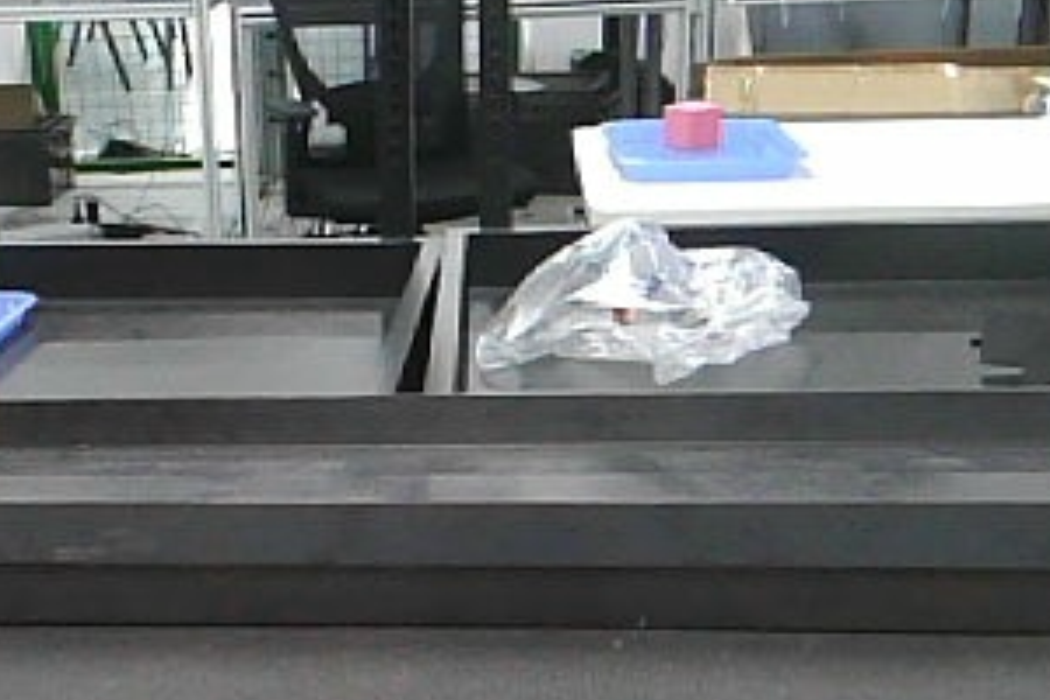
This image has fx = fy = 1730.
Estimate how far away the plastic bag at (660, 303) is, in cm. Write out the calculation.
Real size ≈ 25.8 cm
Edge pixels: (516, 292), (802, 315)
Size in the image = sqrt((802 - 516)^2 + (315 - 292)^2) = 287 px
Depth = focal length * real size / size in the image = 1730 * 25.8 / 287 = 155.5 cm
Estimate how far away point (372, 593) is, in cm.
94.2
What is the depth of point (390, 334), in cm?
161.0
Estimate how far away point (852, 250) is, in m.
1.80
